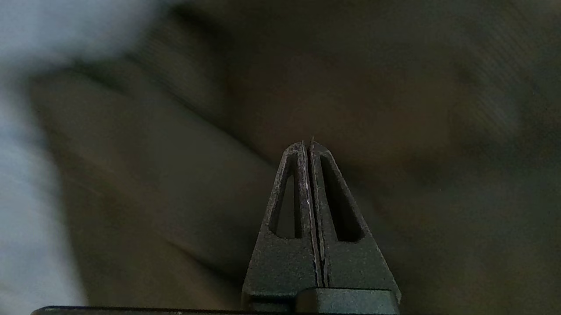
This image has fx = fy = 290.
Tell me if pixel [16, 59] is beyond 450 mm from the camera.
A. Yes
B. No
B. No
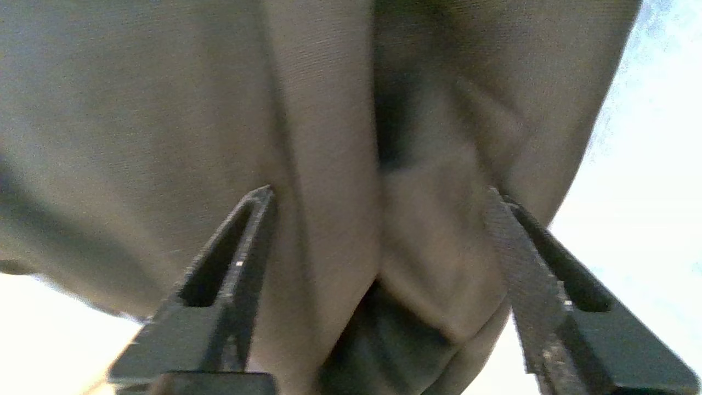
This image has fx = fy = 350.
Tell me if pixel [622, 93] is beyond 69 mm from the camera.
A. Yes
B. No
A. Yes
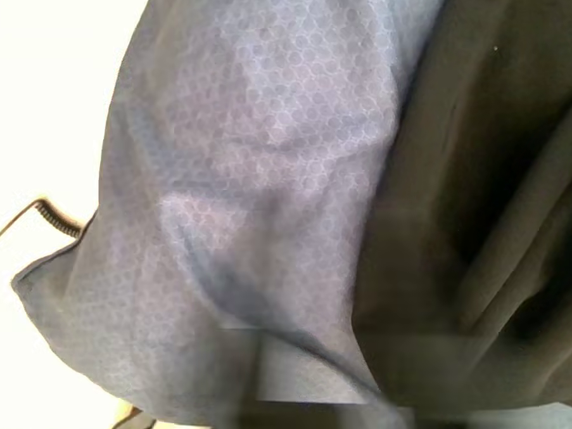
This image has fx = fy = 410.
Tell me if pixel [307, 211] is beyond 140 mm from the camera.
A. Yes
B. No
A. Yes
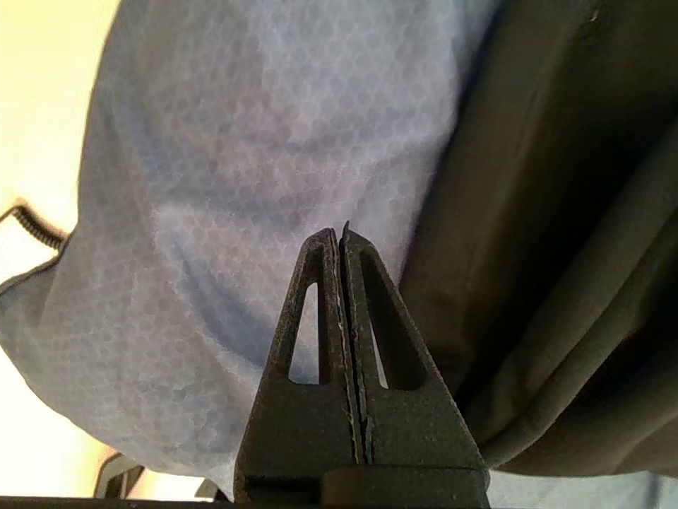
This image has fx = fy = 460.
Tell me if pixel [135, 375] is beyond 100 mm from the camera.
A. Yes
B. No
A. Yes
